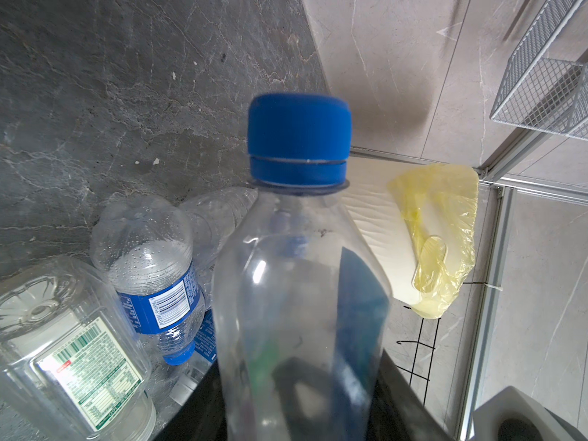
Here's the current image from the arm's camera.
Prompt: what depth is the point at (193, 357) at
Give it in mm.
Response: That's 289 mm.

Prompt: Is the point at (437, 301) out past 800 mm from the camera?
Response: No

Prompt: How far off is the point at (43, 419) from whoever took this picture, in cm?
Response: 14.4 cm, roughly.

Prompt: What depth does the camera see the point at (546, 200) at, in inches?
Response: Depth: 25.4 in.

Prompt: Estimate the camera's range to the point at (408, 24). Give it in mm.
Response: Looks like 362 mm.

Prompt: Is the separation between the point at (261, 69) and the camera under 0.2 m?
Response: No

